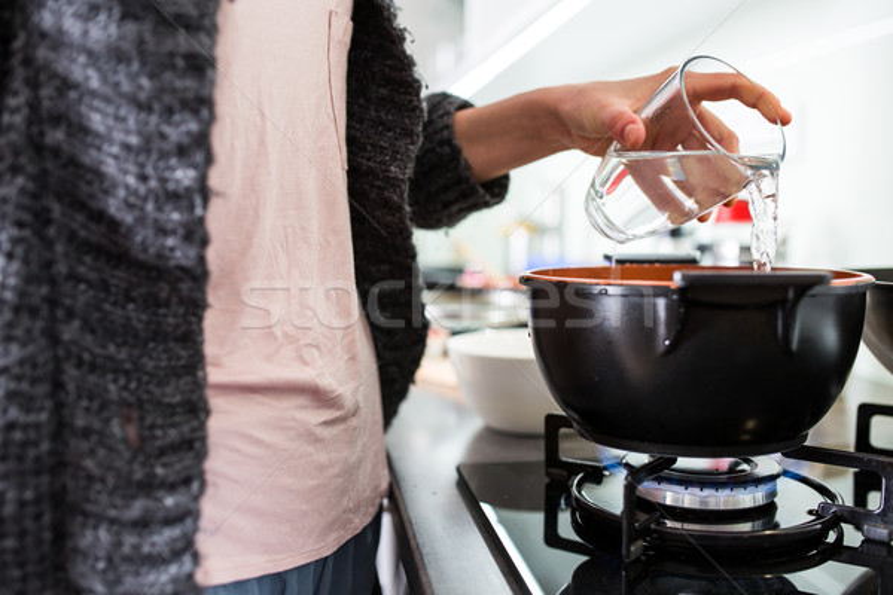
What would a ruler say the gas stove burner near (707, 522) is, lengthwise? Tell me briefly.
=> close to 0.154 metres
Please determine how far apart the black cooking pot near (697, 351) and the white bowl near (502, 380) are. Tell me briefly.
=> Somewhere around 0.289 metres.
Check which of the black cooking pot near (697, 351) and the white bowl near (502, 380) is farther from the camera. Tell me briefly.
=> The white bowl is the farther one.
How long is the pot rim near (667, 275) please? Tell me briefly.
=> Looks like 0.244 metres.
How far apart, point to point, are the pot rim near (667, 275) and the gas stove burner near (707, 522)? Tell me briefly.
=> That's roughly 0.189 metres.
